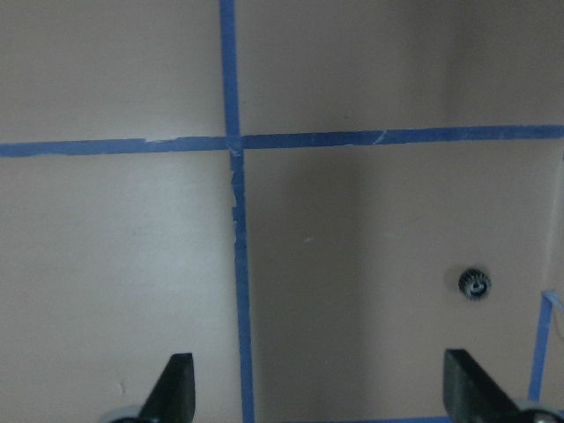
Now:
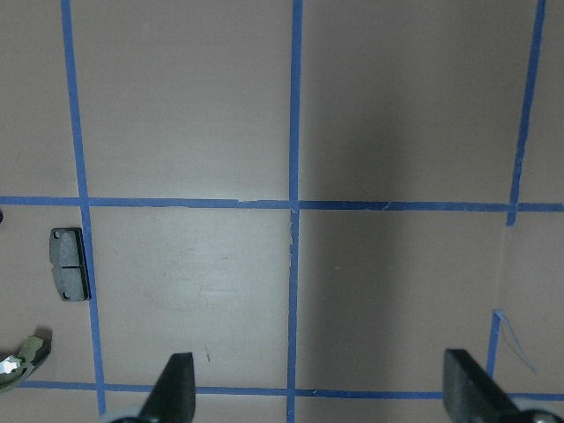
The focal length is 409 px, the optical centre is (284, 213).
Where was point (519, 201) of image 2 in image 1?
out of view
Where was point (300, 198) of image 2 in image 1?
[243, 132]
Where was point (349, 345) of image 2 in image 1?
[332, 355]
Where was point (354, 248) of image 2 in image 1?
[333, 209]
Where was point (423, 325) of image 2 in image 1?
[441, 320]
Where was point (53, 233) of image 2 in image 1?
out of view
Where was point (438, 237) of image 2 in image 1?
[460, 184]
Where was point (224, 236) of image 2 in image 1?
[127, 199]
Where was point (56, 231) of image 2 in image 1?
out of view
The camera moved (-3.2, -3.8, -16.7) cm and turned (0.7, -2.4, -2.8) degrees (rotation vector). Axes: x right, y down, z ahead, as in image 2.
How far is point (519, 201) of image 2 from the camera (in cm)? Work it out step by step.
Match in image 1: out of view, so can't triangulate
Depth ≈ 45.1 cm
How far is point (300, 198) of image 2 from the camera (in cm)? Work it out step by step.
Match in image 1: (243, 132)
Lens distortion: small
Corrected for the turn = (243, 132) rotated by (-0.7, 2.4, 2.8) degrees = (264, 136)
Disparity in y = 136 - 198 = -62 px
Pixels from centre = 136 - 213 = -77 px
Depth = (focal length × move down - pixels from centre × move ahead) / disparity = (409 × (-3.8) - (-77) × (-16.7)) / (-62) = (-1554.2 - 1285.9) / (-62) = -2840.1 / (-62) = 45.8 cm
